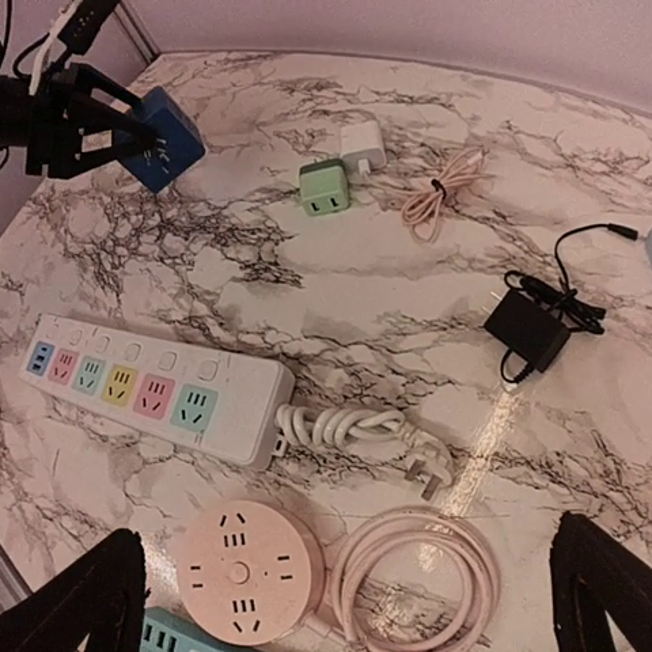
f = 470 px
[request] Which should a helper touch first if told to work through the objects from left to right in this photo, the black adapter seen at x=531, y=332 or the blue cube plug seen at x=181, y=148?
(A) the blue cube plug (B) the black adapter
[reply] A
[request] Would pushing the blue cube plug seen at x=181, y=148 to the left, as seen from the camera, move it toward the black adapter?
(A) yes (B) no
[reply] B
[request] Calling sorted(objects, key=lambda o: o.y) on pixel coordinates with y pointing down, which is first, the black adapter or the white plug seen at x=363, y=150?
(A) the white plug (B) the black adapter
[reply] A
